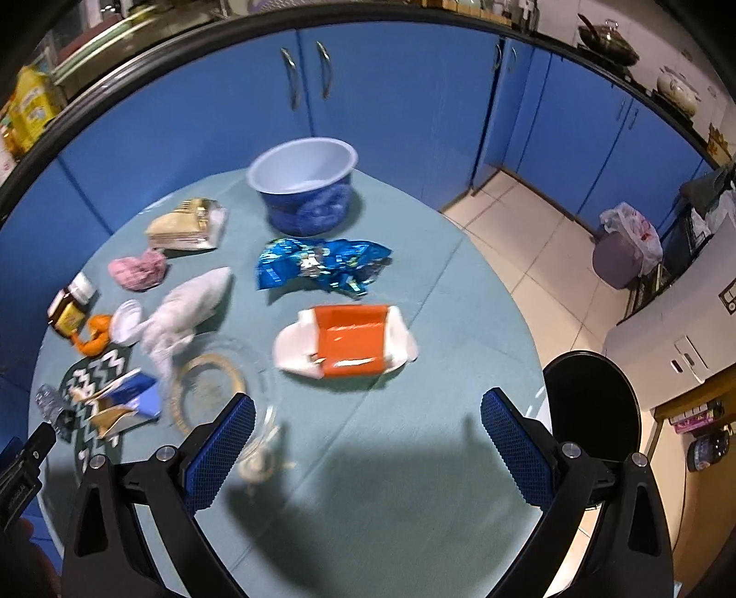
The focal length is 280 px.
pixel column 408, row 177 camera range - 0.741 m
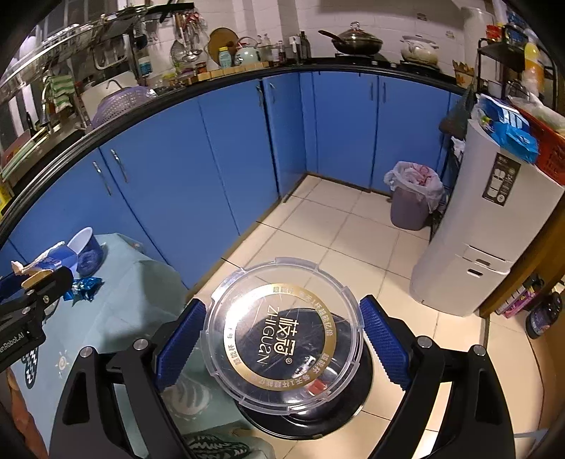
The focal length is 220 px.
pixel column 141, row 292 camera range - 0.240 m
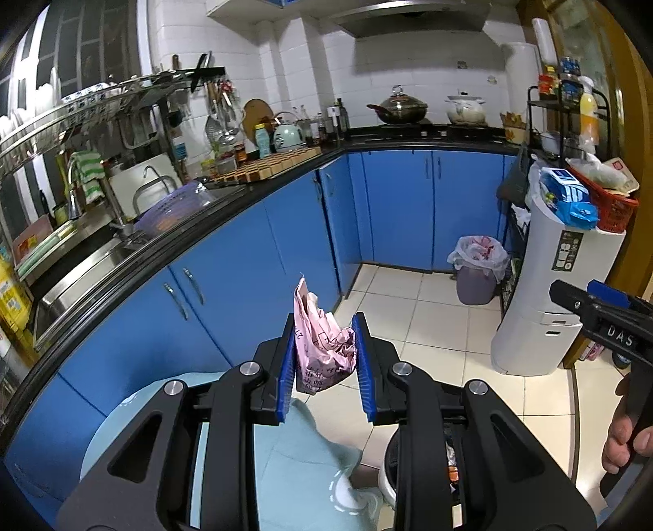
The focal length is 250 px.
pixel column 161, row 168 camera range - 0.834 m
